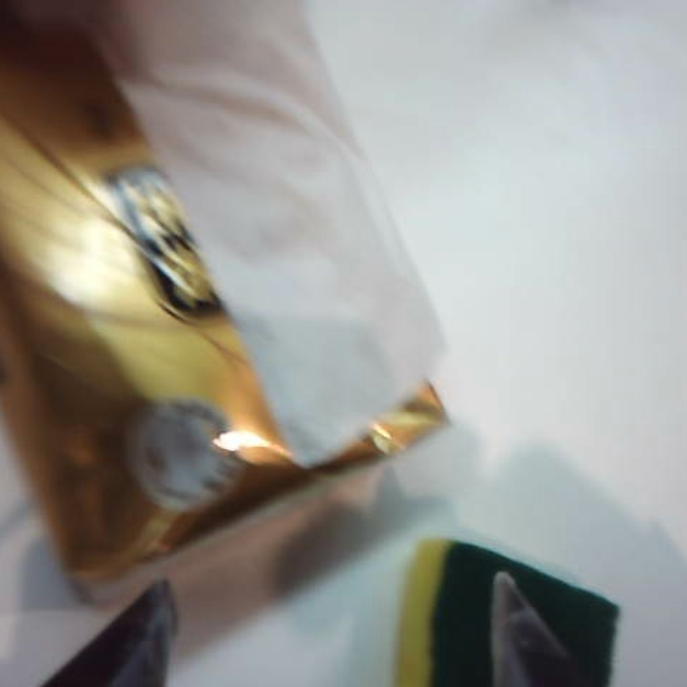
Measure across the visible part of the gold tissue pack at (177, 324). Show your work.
Actual size ~ 12.8 cm
Edges: (43, 34), (262, 507)
Apparent size = sqrt((262 - 43)**2 + (507 - 34)**2) = 521 px
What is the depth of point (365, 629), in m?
0.211
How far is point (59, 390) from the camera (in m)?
0.144
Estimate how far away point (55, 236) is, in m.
0.146
